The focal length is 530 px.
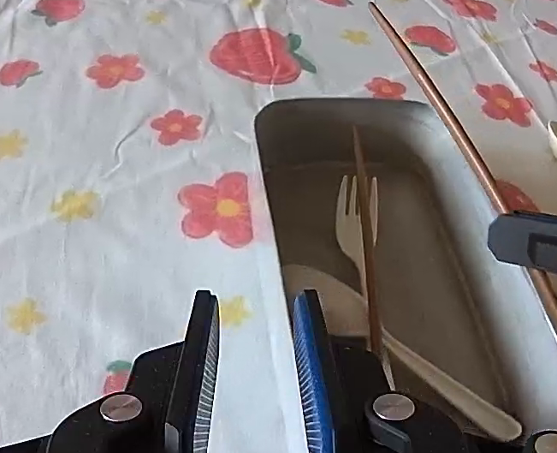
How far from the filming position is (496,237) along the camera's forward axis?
194mm

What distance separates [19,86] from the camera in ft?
1.145

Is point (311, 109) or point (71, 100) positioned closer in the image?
point (311, 109)

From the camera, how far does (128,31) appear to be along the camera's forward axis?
40.5 centimetres

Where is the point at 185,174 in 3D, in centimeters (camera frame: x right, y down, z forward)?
(-5.7, -3.1, 31.7)

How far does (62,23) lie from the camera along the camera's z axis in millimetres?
405

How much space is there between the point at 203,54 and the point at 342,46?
0.120 m

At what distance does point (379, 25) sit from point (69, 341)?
382 mm

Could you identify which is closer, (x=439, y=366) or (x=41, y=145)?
(x=439, y=366)

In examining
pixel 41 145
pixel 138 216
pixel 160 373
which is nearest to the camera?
pixel 160 373

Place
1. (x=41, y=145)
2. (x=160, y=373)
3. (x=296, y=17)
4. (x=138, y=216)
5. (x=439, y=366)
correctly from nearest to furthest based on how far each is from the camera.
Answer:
(x=160, y=373), (x=439, y=366), (x=138, y=216), (x=41, y=145), (x=296, y=17)

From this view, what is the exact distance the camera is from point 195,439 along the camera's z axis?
0.083 m

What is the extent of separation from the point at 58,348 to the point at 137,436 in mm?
181

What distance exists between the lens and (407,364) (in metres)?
0.246

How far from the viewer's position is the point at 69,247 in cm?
27.4

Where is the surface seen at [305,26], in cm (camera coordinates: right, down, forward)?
(2.5, -17.5, 44.0)

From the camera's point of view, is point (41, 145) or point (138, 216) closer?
point (138, 216)

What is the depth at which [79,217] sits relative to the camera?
0.943 ft

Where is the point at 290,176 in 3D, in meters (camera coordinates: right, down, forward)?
(0.007, -0.030, 0.322)

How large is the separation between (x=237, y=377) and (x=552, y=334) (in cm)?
14.7

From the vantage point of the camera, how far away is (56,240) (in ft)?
0.902

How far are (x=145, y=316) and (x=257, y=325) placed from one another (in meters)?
0.057

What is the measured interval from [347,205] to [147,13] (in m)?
0.267
